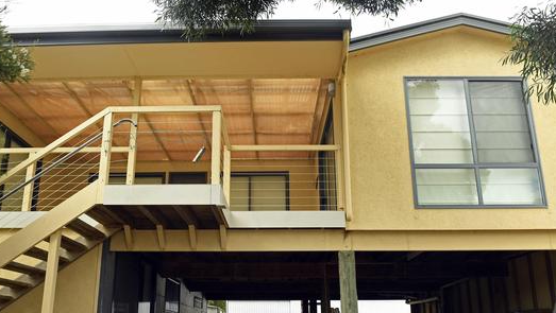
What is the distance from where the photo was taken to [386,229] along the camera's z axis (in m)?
7.63

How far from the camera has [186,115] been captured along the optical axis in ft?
32.3

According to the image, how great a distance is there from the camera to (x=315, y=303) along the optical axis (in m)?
14.8

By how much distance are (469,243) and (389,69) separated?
9.35 ft

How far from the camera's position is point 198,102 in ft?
31.2

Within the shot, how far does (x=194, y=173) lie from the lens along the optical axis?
12294 mm

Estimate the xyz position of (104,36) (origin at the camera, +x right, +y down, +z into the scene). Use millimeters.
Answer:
(-2310, -1601, 7198)

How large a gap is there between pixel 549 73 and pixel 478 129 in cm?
203

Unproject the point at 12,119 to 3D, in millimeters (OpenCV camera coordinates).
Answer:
(-4933, -691, 9941)

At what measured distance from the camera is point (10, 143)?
9969 millimetres

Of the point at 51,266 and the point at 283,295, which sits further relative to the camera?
the point at 283,295

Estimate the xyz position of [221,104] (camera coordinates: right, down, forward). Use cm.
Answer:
(-100, -92, 960)

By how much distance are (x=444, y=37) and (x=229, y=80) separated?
11.4 ft

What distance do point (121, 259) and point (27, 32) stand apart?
345cm

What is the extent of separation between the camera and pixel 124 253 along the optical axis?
8077 millimetres

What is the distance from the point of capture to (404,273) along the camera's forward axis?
10.6 m

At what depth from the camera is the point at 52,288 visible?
6.01 m

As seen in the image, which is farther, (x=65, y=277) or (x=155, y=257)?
(x=155, y=257)

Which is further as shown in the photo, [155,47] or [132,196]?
[155,47]

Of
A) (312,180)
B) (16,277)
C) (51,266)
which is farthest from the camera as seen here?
(312,180)

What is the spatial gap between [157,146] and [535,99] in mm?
7091

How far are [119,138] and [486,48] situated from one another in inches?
277

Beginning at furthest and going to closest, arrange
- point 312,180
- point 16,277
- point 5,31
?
point 312,180, point 16,277, point 5,31
